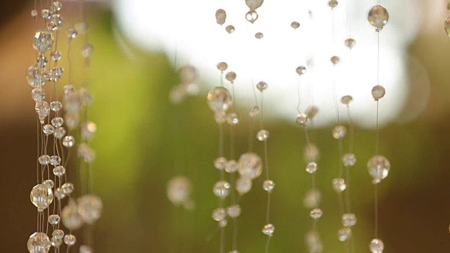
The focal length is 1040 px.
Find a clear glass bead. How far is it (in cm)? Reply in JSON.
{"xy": [249, 165], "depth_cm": 36.7}
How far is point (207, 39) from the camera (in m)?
0.502
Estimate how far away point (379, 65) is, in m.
0.490
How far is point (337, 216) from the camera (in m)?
0.485
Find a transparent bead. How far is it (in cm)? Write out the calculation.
Location: (89, 208)
Edge pixels: (88, 195), (91, 223)
Apparent size = sqrt((91 - 88)^2 + (223 - 195)^2) = 28 px
Physical size ≈ 1.1 cm
Depth = focal length * physical size / apparent size = 1040 * 1.1 / 28 = 40.9 cm
